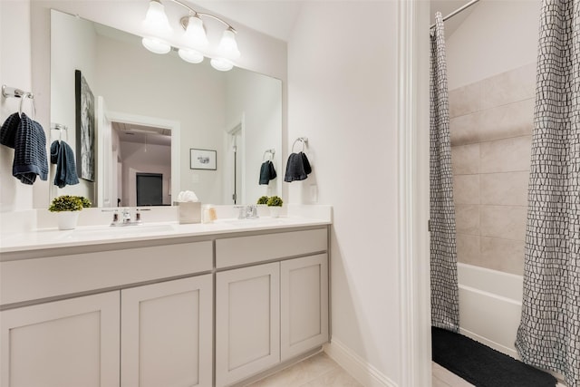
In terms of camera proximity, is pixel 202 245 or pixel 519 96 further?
pixel 519 96

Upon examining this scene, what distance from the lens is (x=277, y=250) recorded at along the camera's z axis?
54.8 inches

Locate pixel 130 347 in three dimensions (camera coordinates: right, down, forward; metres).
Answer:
(-0.66, 0.64, 1.00)

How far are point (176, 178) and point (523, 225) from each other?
251 cm

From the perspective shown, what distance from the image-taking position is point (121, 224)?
1392 millimetres

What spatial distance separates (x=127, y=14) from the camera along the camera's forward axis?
147 cm

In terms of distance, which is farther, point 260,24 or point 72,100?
point 260,24

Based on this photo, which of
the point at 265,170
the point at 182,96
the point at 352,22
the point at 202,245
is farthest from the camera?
the point at 265,170

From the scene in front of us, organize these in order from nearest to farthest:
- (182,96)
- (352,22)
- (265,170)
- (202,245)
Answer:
1. (202,245)
2. (352,22)
3. (182,96)
4. (265,170)

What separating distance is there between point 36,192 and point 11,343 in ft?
2.42

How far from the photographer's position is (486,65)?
196 cm

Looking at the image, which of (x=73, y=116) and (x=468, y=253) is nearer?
(x=73, y=116)

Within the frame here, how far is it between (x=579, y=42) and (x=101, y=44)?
99.2 inches

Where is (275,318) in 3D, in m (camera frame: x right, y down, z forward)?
(-0.08, 0.71, 1.36)

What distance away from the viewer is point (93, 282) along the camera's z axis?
0.94 metres

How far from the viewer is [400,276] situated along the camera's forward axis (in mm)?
1135

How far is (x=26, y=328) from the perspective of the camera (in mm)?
842

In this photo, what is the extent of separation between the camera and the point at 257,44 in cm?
194

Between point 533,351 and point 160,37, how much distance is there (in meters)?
2.89

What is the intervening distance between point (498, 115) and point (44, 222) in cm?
308

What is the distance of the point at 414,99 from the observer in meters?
1.10

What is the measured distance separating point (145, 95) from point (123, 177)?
539 millimetres

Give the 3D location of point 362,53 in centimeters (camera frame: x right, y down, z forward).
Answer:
(41, -79, 136)
